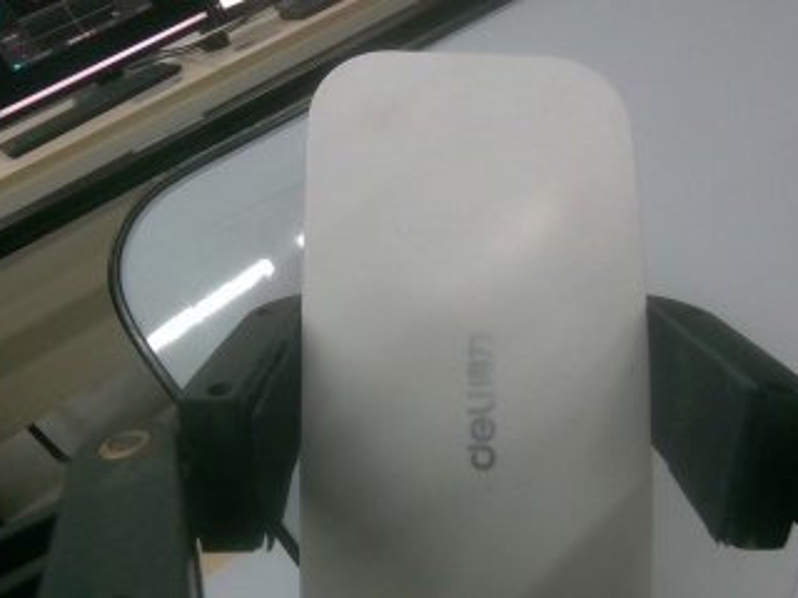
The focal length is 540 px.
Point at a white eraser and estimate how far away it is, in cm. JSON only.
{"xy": [475, 452], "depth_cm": 8.9}
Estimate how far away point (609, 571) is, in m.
0.088
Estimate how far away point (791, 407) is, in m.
0.066
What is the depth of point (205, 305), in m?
0.150
